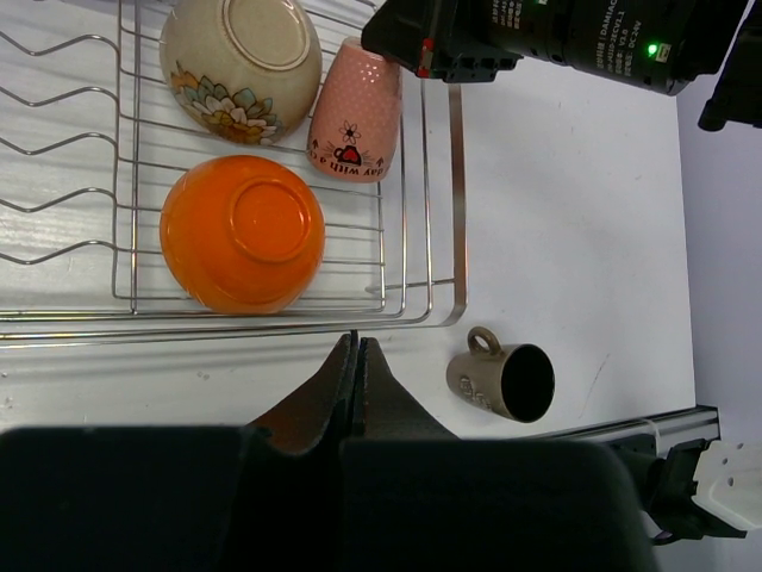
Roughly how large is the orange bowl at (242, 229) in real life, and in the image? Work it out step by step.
Physical size ~ 10.7 cm
Edges: (161, 235), (324, 235)
Size in the image = 324 - 161 = 163 px
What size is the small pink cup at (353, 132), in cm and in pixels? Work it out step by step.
Physical size ~ 8.8 cm
Edges: (342, 179), (374, 54)
Size in the image = sqrt((374 - 342)**2 + (179 - 54)**2) = 129 px
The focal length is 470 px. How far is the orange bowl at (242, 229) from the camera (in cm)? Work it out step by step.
Depth = focal length * physical size / size in the image = 470 * 10.7 / 163 = 30.9 cm
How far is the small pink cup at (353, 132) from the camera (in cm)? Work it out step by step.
Depth = focal length * physical size / size in the image = 470 * 8.8 / 129 = 32.1 cm
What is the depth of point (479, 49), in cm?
25.9
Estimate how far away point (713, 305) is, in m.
0.727
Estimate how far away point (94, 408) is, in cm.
31.0
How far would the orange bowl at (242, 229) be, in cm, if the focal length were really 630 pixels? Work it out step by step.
Depth = focal length * physical size / size in the image = 630 * 10.7 / 163 = 41.4 cm
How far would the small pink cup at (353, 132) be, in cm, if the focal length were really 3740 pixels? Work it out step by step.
Depth = focal length * physical size / size in the image = 3740 * 8.8 / 129 = 255.1 cm
